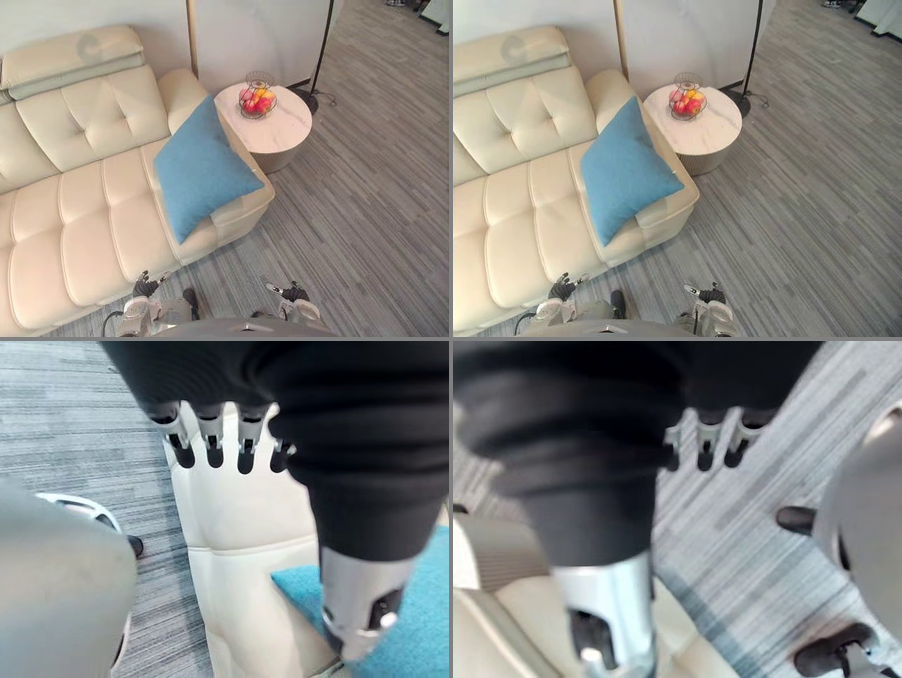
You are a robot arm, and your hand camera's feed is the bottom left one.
**Find the distance between the blue cushion at x=413, y=622 and the camera. (in centimetres) Reply in plain English.**
The depth at the blue cushion at x=413, y=622 is 21.5 centimeters.

**Find the distance between the spot at x=421, y=609 and the camera. (in centimetres) Reply in plain English.**
The depth at the spot at x=421, y=609 is 22.7 centimeters.

**Find the distance between the spot at x=226, y=391 and the camera. (in centimetres) Reply in plain English.**
The depth at the spot at x=226, y=391 is 6.1 centimeters.

**Find the distance between the spot at x=175, y=662 and the camera. (in centimetres) Reply in plain English.**
The depth at the spot at x=175, y=662 is 60.6 centimeters.

**Find the distance between the spot at x=386, y=594 and the camera. (in centimetres) Reply in plain English.**
The depth at the spot at x=386, y=594 is 6.6 centimeters.

**Find the distance between the spot at x=222, y=537 and the camera. (in centimetres) Reply in plain English.**
The depth at the spot at x=222, y=537 is 32.6 centimeters.

**Which one is deeper in the image, the spot at x=251, y=452 or the spot at x=383, y=660? Reply in plain English.**
Between the spot at x=383, y=660 and the spot at x=251, y=452, the object deeper in the scene is the spot at x=383, y=660.

